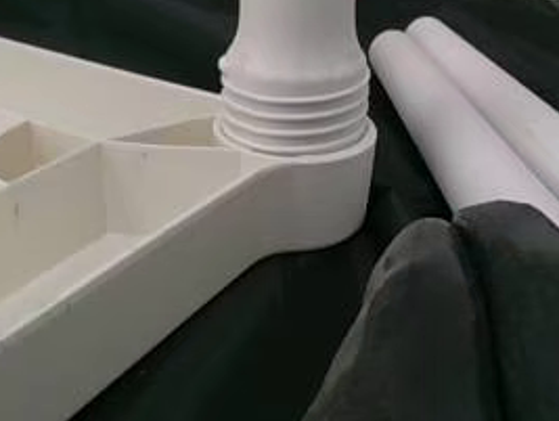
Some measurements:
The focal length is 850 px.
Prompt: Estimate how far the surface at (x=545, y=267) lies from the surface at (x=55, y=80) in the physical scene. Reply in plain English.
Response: Looks like 26.7cm.

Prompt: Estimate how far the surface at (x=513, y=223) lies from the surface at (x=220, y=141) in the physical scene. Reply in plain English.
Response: Looks like 18.3cm.

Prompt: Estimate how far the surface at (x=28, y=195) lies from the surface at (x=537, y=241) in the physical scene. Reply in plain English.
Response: Looks like 19.1cm.

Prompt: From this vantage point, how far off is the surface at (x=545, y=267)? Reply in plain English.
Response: That's 7.2cm.

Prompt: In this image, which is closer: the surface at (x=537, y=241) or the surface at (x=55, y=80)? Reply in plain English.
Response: The closer one is the surface at (x=537, y=241).

